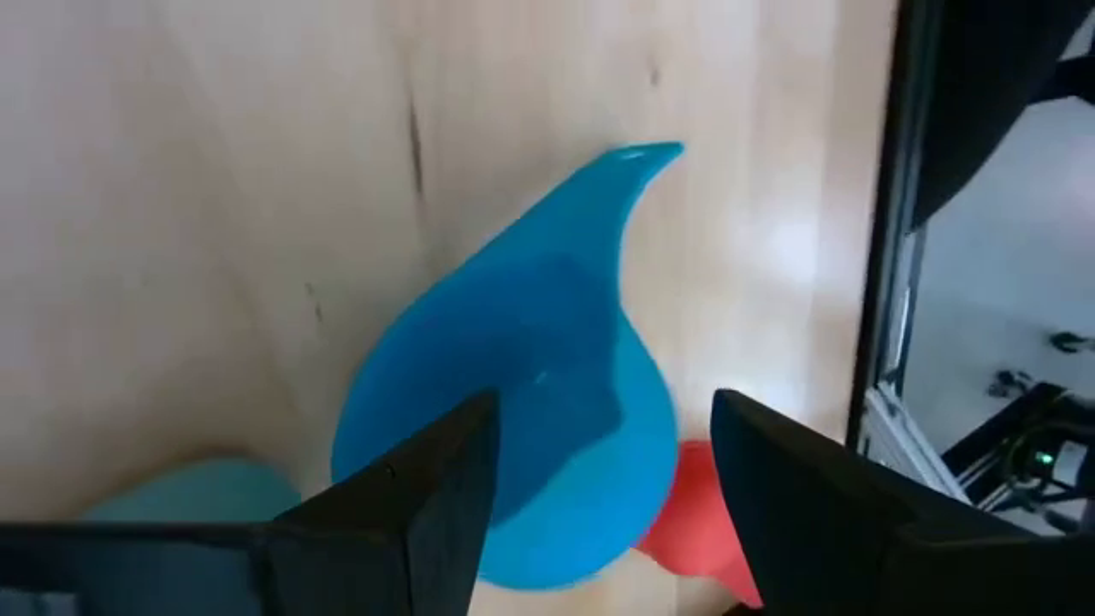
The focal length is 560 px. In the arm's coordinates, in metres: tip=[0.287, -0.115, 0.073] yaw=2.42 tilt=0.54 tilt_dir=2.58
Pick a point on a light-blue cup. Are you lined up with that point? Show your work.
Light-blue cup: at (519, 308)
Going straight down, the gripper lands at: (553, 378)
Offset right in the image ≈ 0.001 m
Offset up in the image ≈ 0.013 m
Image right, in the arm's axes = (cos(yaw), sin(yaw)) = (cos(2.42), sin(2.42)) = (-0.751, 0.661)
Image up, in the arm's axes = (-sin(yaw), cos(yaw)) = (-0.661, -0.751)
Move = offset right * image right + offset up * image up = 0.001 * (-0.751, 0.661) + 0.013 * (-0.661, -0.751) = (-0.009, -0.009) m
Goal = tip + move = (0.287, -0.115) + (-0.009, -0.009) = (0.278, -0.124) m
Distance to move = sqrt((-0.009)^2 + (-0.009)^2) = 0.013 m
Lined up (within 0.02 m)? 0.013 < 0.02, so yes
